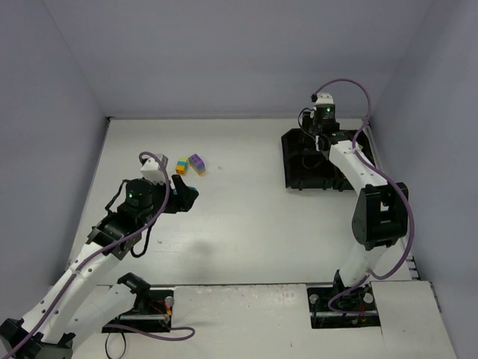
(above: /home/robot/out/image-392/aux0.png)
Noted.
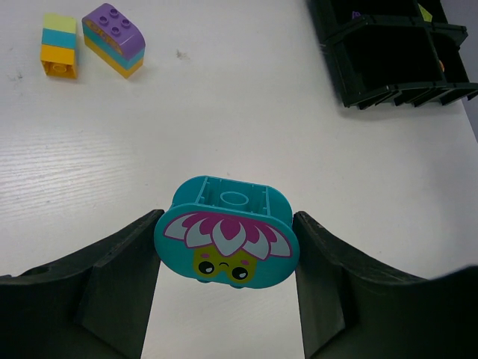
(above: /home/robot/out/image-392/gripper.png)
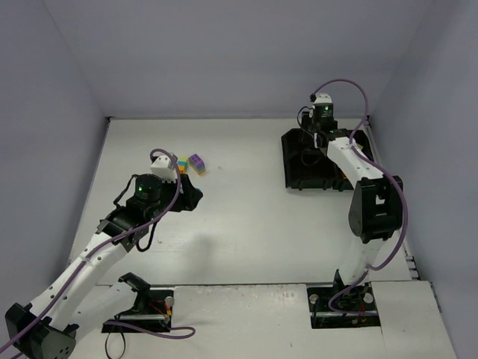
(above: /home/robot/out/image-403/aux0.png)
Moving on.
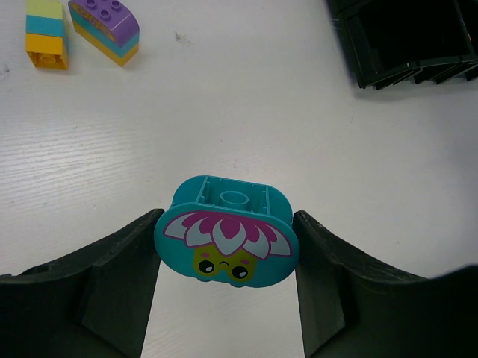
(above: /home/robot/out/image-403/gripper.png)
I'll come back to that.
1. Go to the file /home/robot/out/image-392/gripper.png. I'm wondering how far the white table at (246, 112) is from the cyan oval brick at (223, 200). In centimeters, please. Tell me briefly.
Looks like 31.5 cm.
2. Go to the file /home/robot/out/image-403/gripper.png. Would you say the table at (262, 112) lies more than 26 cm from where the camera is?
yep
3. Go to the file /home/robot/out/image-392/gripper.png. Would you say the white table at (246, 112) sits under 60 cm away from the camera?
yep
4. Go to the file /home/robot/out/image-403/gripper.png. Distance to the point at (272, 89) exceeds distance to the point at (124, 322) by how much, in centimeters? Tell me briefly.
Looks like 30.5 cm.
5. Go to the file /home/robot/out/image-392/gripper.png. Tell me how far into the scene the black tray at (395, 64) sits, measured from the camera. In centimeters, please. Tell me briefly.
It's 55.4 cm away.
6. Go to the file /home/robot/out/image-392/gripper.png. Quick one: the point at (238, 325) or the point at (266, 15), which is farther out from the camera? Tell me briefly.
Farther: the point at (266, 15)
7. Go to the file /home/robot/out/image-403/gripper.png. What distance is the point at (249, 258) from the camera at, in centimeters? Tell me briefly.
About 11.9 cm.
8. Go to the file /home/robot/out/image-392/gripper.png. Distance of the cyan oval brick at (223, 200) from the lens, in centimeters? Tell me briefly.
12.8 cm.
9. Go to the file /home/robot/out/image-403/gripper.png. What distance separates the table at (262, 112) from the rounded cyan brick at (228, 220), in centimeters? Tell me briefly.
About 30.1 cm apart.
